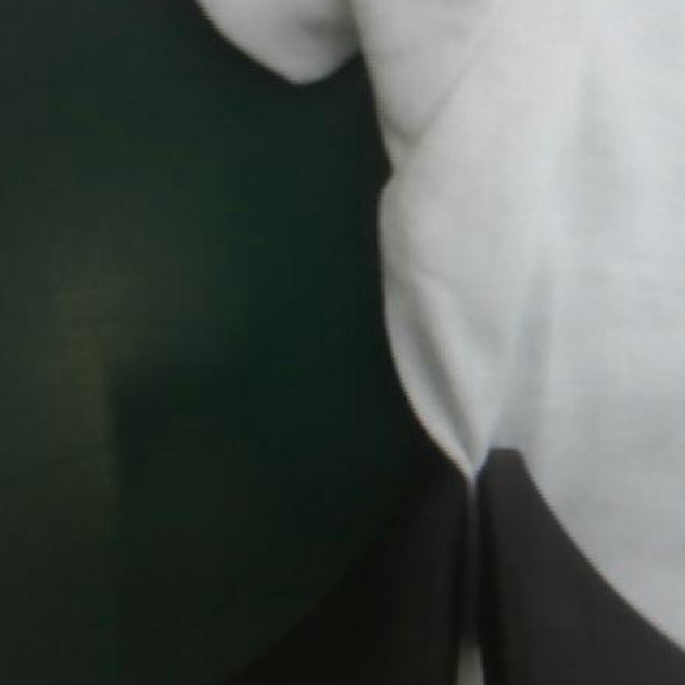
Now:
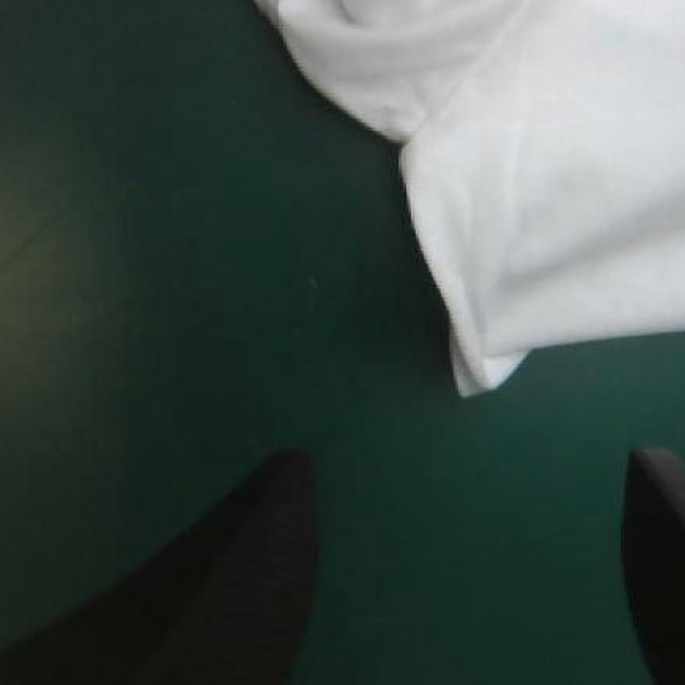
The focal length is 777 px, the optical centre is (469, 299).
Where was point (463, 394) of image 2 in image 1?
out of view
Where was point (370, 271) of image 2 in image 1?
out of view
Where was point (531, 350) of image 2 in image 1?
out of view
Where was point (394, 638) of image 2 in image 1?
out of view
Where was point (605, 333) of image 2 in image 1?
out of view
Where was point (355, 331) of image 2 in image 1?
out of view
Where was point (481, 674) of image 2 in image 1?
out of view
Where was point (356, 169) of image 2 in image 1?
out of view
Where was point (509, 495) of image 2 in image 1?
out of view
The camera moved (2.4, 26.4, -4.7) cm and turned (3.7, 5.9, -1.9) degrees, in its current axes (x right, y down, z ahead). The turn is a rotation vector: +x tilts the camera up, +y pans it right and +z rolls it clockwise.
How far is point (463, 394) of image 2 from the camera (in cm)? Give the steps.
Match in image 1: out of view, so can't triangulate
Estimated depth ≈ 21.8 cm
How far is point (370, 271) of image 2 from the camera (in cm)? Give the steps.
Match in image 1: out of view, so can't triangulate
Estimated depth ≈ 21.0 cm
